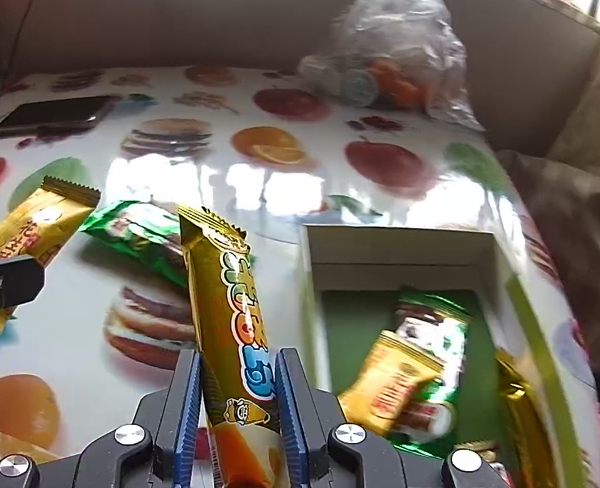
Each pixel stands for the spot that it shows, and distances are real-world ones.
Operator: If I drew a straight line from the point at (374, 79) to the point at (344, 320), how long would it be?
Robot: Around 0.330 m.
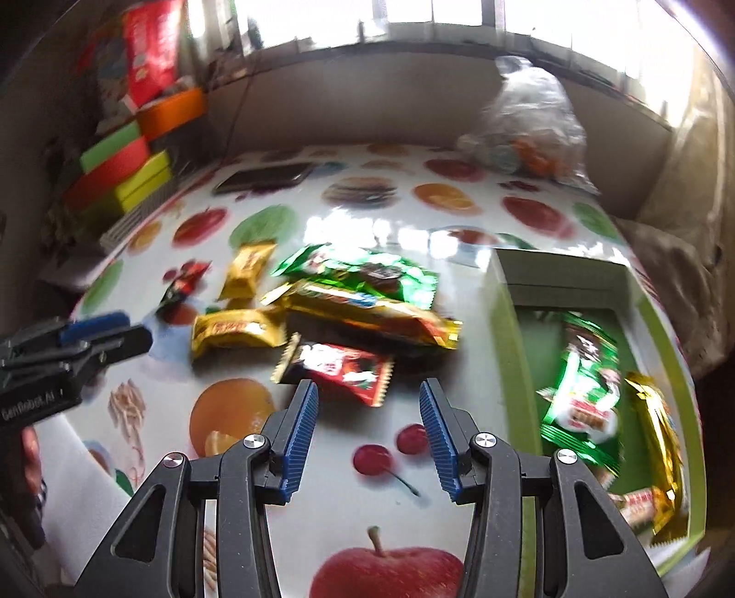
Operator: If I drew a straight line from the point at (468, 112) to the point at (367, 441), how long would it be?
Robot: Around 0.552 m.
